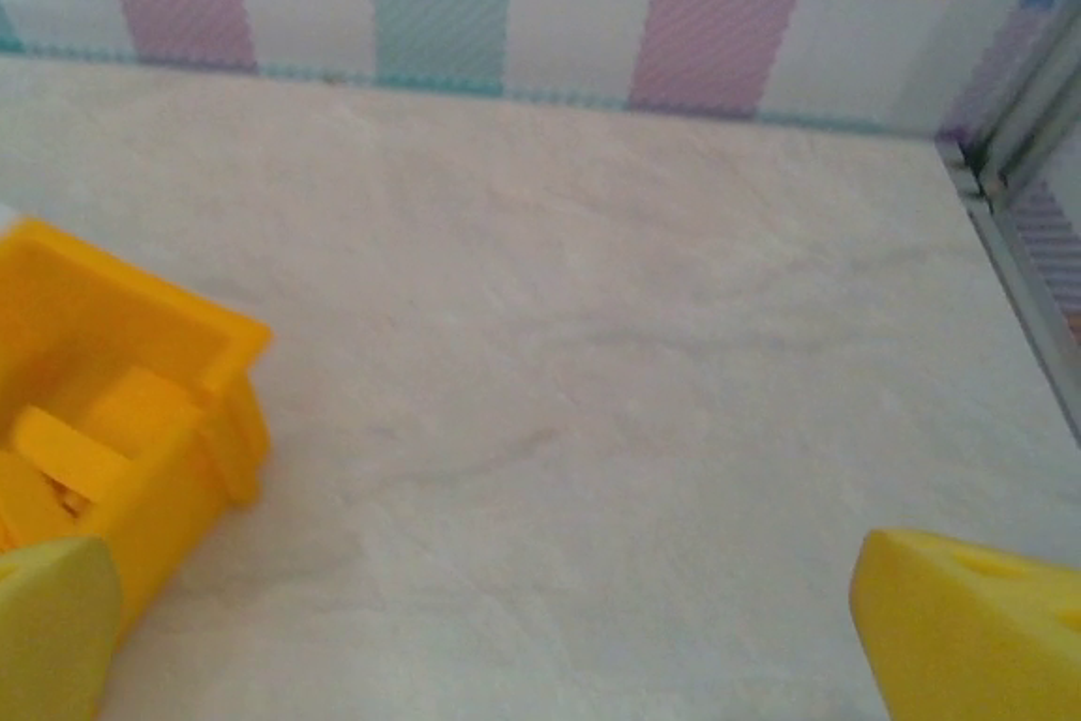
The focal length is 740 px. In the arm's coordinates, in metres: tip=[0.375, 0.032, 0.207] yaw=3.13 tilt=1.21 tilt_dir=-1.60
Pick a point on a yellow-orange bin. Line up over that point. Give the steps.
Yellow-orange bin: at (229, 434)
Where the gripper would land: below the image
Gap right in the image ≈ -0.080 m
Gap up in the image ≈ 0.101 m
Image right, in the arm's axes = (cos(yaw), sin(yaw)) = (cos(3.13), sin(3.13)) = (-1.000, 0.012)
Image up, in the arm's axes = (-sin(yaw), cos(yaw)) = (-0.012, -1.000)
Move = gap right × image right + gap up × image up = -0.080 × (-1.000, 0.012) + 0.101 × (-0.012, -1.000) = (0.079, -0.102) m
New position = tip + move = (0.375, 0.032) + (0.079, -0.102) = (0.454, -0.070) m
Distance to move = √(0.079² + (-0.102)²) = 0.129 m
Lined up to begin with (within 0.02 m)? 0.129 ≥ 0.02, so no
